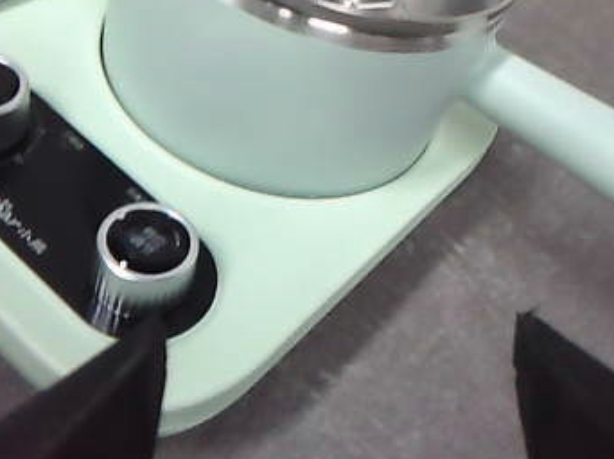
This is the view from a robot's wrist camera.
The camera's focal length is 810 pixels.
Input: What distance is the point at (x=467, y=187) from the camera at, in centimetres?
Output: 43.9 centimetres
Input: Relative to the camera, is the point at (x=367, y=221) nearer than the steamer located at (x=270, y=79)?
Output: no
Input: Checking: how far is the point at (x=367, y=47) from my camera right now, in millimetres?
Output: 261 millimetres
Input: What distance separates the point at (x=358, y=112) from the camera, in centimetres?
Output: 28.6 centimetres
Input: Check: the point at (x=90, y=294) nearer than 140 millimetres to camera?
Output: no
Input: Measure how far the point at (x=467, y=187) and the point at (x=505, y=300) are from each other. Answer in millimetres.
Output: 72 millimetres
